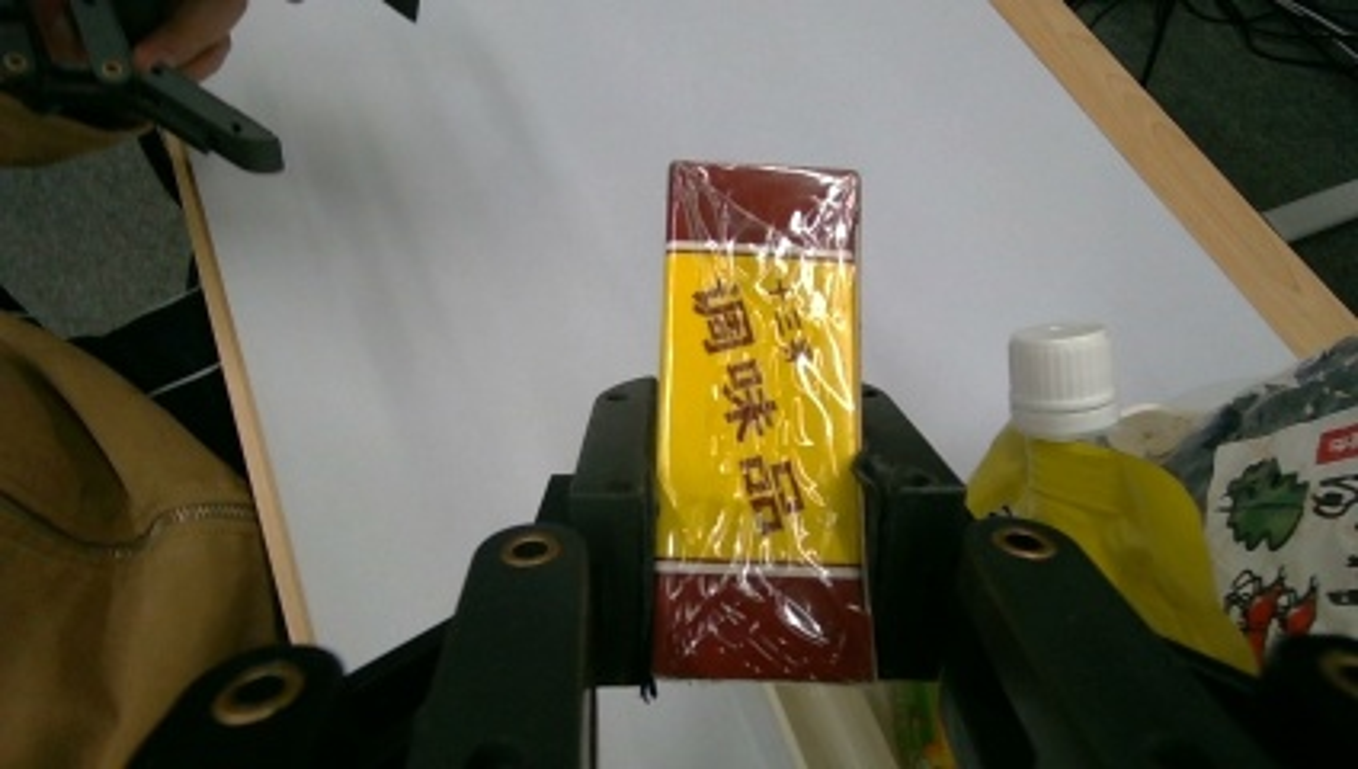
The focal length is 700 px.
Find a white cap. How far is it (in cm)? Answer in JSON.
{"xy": [1061, 392], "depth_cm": 14.4}
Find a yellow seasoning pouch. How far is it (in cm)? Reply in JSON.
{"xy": [760, 594], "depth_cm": 8.4}
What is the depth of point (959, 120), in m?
0.428
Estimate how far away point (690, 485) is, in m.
0.087
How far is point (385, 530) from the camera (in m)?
0.314
